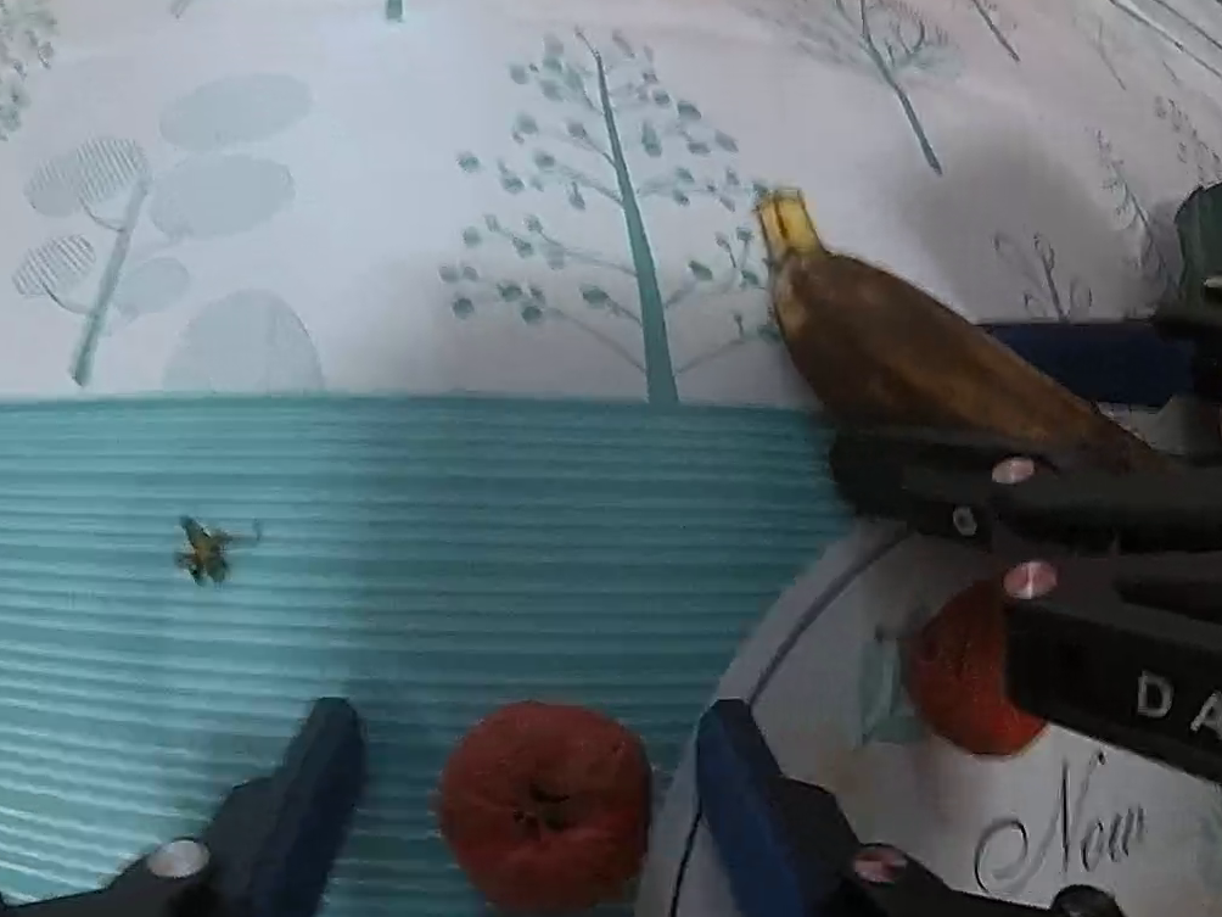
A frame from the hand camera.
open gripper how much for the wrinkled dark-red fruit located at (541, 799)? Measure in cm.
3.0 centimeters

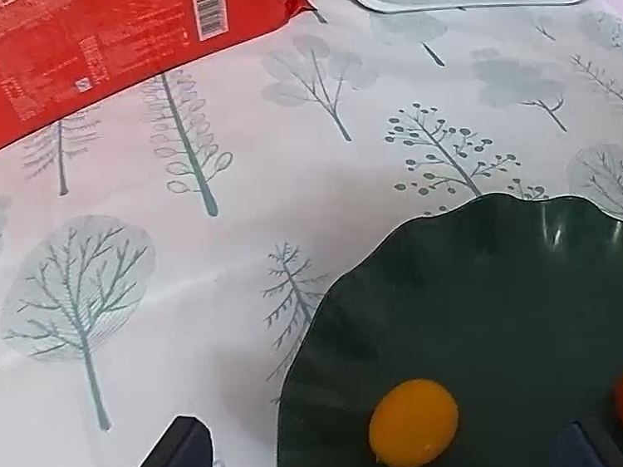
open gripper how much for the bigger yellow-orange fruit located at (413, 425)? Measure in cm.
3.7 centimeters

